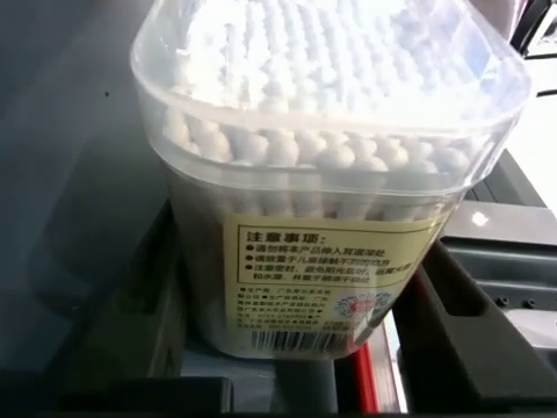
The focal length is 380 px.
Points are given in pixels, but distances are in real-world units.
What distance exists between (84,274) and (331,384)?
81 mm

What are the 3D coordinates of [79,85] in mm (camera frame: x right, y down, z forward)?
(-87, -54, 159)

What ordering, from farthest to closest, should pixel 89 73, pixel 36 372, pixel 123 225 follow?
pixel 89 73
pixel 123 225
pixel 36 372

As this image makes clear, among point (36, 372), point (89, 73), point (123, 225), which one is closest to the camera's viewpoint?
point (36, 372)

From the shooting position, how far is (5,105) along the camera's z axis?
13.9 centimetres

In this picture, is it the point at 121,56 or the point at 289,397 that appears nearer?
the point at 289,397

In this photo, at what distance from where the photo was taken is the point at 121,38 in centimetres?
19.1

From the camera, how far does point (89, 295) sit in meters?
0.105

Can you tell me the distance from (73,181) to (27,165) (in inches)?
0.66

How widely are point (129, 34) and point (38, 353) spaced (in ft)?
0.555

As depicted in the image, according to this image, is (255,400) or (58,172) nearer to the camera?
(255,400)

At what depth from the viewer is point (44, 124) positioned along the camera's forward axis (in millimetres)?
139

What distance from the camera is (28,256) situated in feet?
0.348

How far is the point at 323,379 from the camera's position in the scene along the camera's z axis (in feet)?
0.369

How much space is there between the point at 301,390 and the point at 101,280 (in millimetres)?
67

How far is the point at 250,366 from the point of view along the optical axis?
106 millimetres

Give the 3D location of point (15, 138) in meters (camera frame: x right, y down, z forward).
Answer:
(-0.095, -0.026, 0.131)

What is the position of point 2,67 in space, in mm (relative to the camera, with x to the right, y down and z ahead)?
(-116, -60, 151)

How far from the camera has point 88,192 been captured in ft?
0.414

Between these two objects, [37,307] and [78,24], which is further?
[78,24]

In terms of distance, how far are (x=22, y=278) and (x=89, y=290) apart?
1.9 centimetres

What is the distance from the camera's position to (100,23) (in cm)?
19.4
